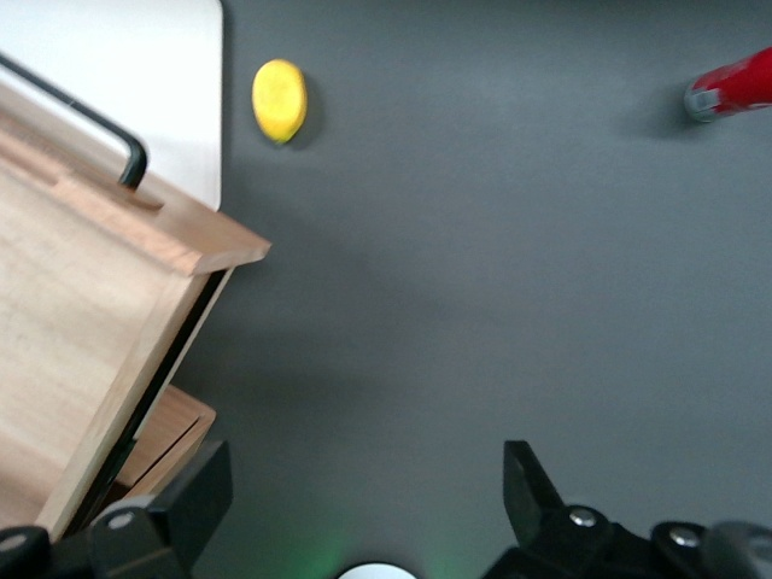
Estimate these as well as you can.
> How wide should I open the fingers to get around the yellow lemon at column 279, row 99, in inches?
2.4
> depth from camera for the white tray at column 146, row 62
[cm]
52.6
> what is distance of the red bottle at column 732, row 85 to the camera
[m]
0.450
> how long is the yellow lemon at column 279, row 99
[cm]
8.7
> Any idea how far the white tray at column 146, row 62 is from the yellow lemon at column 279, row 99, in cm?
17.2
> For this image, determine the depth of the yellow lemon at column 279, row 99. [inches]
19.5
